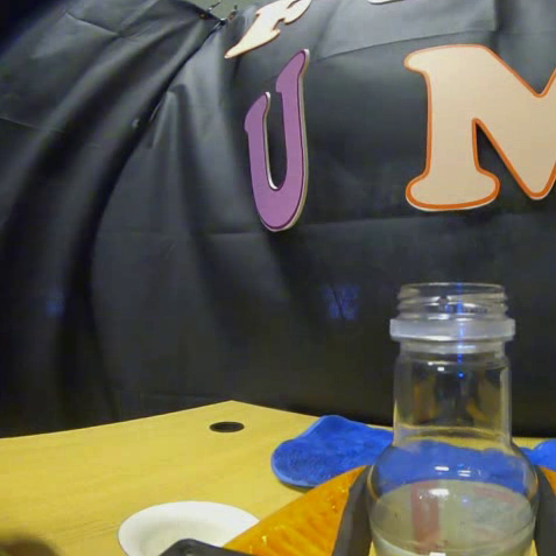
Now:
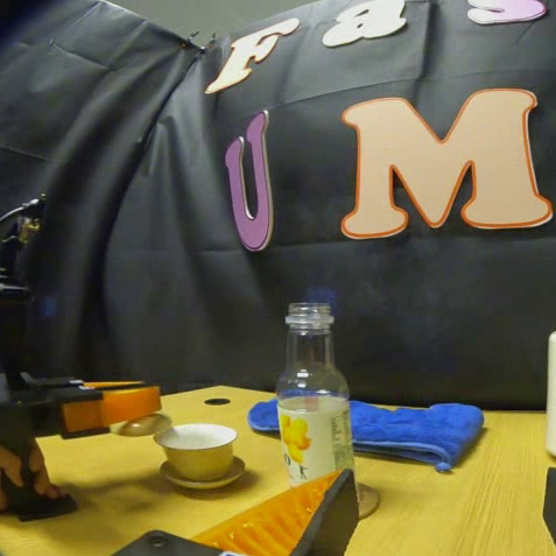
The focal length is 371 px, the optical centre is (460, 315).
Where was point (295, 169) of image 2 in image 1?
[338, 127]
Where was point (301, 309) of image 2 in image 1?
[445, 289]
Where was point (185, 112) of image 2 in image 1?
[200, 79]
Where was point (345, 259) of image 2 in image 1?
[406, 239]
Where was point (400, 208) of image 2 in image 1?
[488, 172]
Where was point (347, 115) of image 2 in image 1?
[411, 61]
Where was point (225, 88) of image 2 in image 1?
[248, 50]
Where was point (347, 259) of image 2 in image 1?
[409, 239]
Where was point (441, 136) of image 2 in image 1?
[537, 90]
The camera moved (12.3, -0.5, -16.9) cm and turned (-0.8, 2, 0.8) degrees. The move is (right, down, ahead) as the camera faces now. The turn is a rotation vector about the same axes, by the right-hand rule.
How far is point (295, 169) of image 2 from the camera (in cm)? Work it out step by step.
Match in image 1: (338, 127)
Lens distortion: too large to triangulate
Depth: about 67.2 cm
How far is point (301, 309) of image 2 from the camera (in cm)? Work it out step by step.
Match in image 1: (445, 289)
Lens distortion: too large to triangulate
Depth: about 28.9 cm
